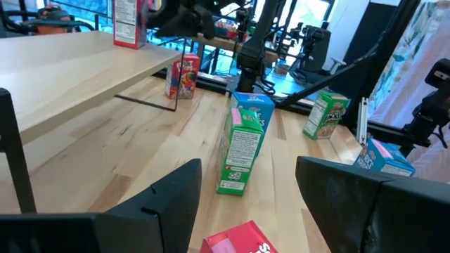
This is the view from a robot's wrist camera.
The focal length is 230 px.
Tell me the sideways offset of the blue cereal box seen at (x=382, y=158) relative to the end effector. [inches] Digits only. Count right as positive. Answer: 8.5
Is the green cereal box seen at (x=242, y=135) positioned less than 10in from the arm's fingertips? Answer: yes
How far do you have to raise or lower the gripper, in its own frame, to point straight at the red box seen at (x=242, y=239), in inches? Digits only. Count down as positive. Answer: 2.5
In gripper-forward terms, how far away is the red box seen at (x=242, y=239) from the tips, in inches? Digits only. Answer: 0.8
Depth to the blue cereal box seen at (x=382, y=158), please. [inches] Digits only. Answer: 13.0
